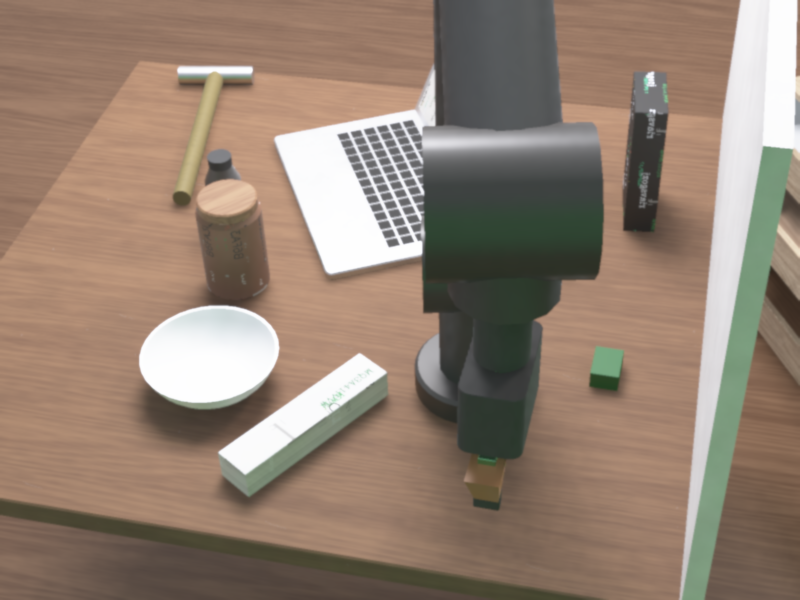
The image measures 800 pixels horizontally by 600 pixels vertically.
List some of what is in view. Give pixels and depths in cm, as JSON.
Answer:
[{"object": "hammer", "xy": [204, 118], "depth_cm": 188.8}, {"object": "block", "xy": [606, 368], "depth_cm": 149.4}]

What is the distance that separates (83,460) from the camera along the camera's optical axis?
4.744 ft

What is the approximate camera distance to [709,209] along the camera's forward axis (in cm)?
173.7

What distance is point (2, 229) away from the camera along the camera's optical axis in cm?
291.1

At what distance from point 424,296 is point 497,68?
0.527 m

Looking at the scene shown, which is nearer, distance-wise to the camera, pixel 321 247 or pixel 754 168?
pixel 754 168

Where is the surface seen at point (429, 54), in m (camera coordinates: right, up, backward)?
(0.075, 0.621, -3.393)

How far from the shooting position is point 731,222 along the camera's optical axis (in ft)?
4.011

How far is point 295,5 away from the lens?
360.1 cm

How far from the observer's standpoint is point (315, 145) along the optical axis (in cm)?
185.2

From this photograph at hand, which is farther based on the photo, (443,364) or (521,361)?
(443,364)

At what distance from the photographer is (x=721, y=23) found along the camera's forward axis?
3.461m

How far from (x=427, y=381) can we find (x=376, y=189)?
1.274ft

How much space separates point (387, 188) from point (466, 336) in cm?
41.3

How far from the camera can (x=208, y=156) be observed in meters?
1.659

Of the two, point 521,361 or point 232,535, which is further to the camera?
point 232,535

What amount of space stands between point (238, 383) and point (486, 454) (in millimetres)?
623

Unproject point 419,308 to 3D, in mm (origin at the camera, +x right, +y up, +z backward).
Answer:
(23, -10, -1612)
